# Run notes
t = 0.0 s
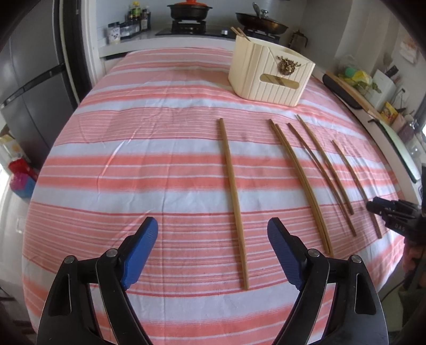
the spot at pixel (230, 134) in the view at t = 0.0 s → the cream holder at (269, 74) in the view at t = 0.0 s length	0.160 meters
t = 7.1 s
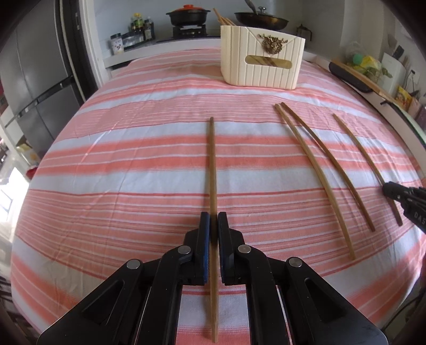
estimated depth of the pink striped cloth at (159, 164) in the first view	0.191 meters
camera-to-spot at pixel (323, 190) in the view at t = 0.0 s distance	0.202 meters
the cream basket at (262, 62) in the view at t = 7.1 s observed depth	0.242 meters
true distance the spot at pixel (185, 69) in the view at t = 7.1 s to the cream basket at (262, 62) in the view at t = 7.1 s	0.200 meters
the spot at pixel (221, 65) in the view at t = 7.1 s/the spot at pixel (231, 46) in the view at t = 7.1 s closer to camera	The spot at pixel (231, 46) in the view at t = 7.1 s
